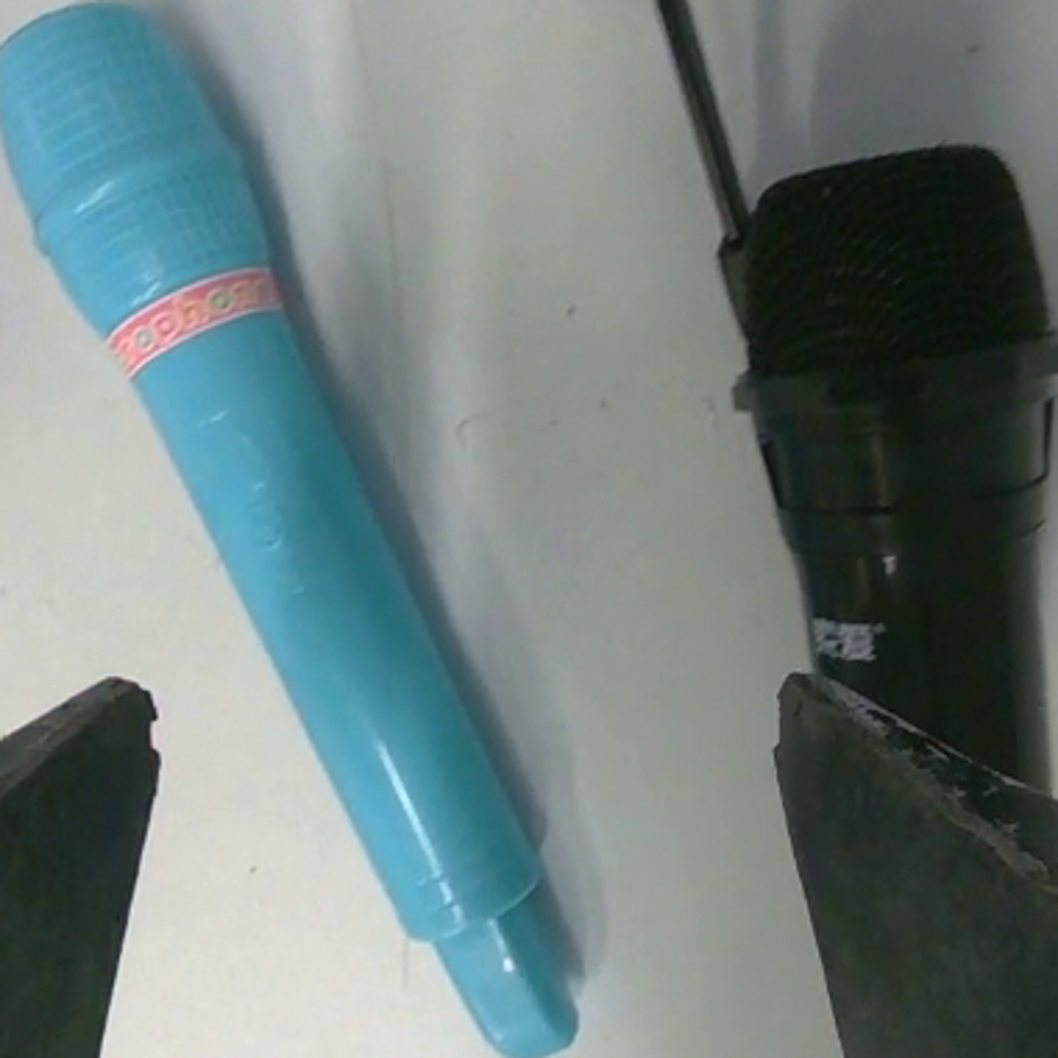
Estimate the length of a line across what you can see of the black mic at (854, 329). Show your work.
Real span ~ 4.3 cm
Edge pixels: (746, 355), (1041, 285)
Span in the image = sqrt((1041 - 746)**2 + (355 - 285)**2) = 303 px
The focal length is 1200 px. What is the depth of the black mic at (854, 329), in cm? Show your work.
Distance from the camera = focal length * real span / span in the image = 1200 * 4.3 / 303 = 17.0 cm
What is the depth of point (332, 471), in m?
0.245
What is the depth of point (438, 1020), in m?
0.287
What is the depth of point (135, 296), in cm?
23.5
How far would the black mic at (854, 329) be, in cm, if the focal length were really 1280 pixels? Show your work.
Distance from the camera = focal length * real span / span in the image = 1280 * 4.3 / 303 = 18.2 cm
